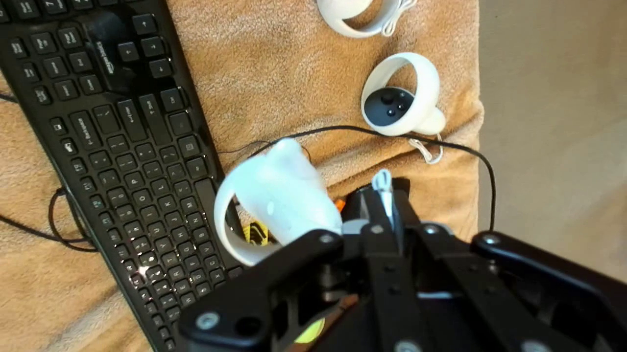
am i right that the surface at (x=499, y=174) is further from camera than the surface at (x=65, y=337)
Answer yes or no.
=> yes
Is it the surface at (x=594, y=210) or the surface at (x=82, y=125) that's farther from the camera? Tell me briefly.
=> Looks like the surface at (x=594, y=210).
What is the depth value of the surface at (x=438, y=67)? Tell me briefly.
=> The surface at (x=438, y=67) sits about 46.1 cm away.
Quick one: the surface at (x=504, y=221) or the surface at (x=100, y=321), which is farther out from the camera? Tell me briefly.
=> The surface at (x=504, y=221) lies farther out.
